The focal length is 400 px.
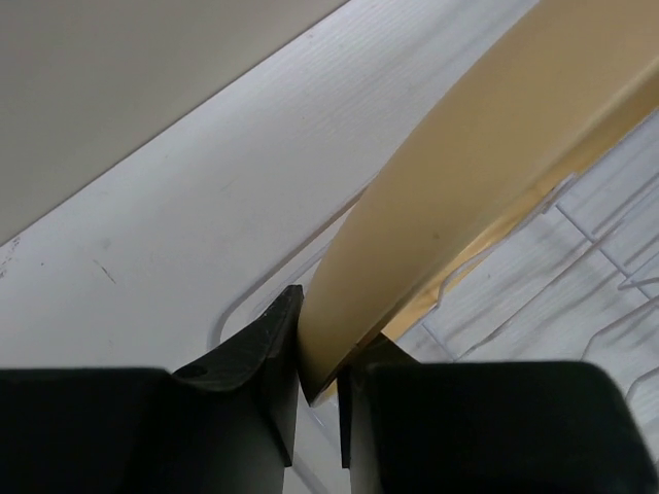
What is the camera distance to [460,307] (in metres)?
0.261

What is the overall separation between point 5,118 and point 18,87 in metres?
0.022

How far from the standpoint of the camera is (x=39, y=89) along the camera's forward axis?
213 mm

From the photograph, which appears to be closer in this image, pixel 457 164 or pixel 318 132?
pixel 457 164

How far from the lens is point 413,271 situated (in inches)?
3.10

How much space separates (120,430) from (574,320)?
0.925 ft

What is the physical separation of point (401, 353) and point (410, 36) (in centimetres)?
26.7

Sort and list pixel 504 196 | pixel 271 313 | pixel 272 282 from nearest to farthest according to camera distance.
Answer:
1. pixel 504 196
2. pixel 271 313
3. pixel 272 282

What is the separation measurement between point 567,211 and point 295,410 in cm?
23.1

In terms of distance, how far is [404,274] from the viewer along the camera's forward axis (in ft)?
0.263

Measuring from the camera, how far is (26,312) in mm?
289

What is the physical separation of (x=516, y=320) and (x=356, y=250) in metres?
0.207

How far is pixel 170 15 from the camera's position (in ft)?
0.724

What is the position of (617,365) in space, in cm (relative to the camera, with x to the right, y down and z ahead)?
(17.8, 7.1, 24.9)

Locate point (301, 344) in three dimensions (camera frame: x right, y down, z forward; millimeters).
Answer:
(-8, 25, 109)

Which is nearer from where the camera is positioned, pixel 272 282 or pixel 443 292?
pixel 443 292

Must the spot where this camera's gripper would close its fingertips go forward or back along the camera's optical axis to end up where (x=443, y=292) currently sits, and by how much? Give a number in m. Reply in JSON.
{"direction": "forward", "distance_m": 0.103}

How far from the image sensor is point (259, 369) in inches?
2.95

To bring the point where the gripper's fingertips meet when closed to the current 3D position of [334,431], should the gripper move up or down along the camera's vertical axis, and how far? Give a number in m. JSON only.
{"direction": "down", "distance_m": 0.100}

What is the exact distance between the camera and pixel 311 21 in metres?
0.288

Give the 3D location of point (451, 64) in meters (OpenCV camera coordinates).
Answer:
(0.083, -0.131, 0.278)

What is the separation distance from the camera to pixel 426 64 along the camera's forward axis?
0.280m

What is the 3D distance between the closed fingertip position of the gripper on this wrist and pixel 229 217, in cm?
15.3

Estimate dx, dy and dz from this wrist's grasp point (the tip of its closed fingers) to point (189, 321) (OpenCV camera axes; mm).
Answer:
(-92, 31, 127)

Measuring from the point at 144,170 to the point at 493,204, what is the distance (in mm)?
281

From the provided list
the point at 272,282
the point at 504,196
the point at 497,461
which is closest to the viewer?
the point at 497,461

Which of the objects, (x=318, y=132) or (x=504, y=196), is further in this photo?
(x=318, y=132)
